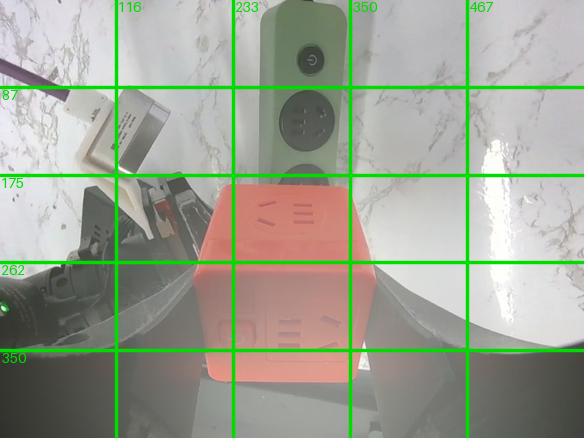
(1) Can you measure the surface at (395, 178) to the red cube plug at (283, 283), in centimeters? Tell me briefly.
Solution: My estimate is 16.3 cm.
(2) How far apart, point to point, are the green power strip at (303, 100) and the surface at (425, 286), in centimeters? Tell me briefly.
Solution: Approximately 15.8 cm.
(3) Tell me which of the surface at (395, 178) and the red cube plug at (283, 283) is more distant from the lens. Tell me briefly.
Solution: I'd go with the surface at (395, 178).
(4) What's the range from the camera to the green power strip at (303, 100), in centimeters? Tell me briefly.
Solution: Close to 20.1 cm.
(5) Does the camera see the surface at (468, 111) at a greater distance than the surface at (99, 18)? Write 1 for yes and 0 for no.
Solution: 0
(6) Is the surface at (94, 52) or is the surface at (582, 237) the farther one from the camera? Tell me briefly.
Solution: The surface at (94, 52) is more distant.
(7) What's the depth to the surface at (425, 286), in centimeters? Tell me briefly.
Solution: Depth: 25.8 cm.
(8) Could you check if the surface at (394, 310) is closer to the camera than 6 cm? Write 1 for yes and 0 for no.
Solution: 0
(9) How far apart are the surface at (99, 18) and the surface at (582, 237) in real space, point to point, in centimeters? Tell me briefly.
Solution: Looks like 41.3 cm.
